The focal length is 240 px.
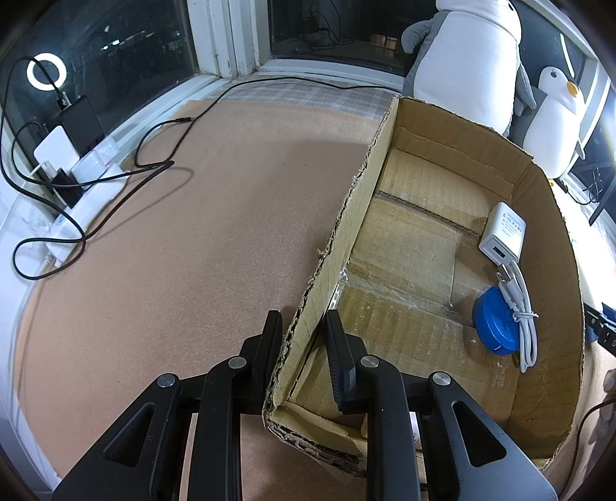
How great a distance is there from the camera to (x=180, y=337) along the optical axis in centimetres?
13.0

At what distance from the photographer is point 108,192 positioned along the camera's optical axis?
0.603 ft

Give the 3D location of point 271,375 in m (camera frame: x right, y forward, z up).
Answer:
(-0.011, 0.075, -0.042)

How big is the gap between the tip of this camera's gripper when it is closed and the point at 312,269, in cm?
3.5

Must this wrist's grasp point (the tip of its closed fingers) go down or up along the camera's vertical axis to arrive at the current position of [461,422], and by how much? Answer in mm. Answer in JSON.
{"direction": "down", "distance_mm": 18}

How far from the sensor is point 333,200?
0.602 feet

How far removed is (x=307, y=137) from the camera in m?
0.231

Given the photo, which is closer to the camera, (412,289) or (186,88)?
(412,289)

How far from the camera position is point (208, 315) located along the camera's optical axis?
5.42 inches

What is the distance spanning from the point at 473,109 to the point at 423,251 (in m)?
0.237

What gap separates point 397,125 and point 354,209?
0.150m

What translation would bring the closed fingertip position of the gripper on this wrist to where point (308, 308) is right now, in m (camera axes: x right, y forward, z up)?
(0.002, -0.046, 0.016)

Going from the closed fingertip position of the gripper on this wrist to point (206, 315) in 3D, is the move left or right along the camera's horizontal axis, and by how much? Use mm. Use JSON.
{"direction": "left", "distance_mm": 61}

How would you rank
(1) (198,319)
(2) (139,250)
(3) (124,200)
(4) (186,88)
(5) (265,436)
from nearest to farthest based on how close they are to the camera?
1. (5) (265,436)
2. (1) (198,319)
3. (2) (139,250)
4. (3) (124,200)
5. (4) (186,88)

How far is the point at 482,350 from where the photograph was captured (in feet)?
0.376

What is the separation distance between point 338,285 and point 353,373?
0.234 feet

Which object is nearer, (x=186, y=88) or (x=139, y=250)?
(x=139, y=250)

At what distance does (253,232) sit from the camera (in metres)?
0.168

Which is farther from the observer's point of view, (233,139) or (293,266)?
(233,139)

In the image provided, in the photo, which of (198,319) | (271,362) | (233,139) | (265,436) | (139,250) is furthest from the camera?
(233,139)

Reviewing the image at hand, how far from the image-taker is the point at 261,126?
247 mm

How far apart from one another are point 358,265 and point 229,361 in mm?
101

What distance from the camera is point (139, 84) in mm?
240

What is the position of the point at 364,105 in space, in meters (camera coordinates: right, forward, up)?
(0.089, 0.289, 0.220)

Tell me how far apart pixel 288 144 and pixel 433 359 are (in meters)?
0.226

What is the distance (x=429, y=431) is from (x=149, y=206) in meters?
0.252

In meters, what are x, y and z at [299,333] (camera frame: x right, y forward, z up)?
(-0.001, 0.081, -0.027)
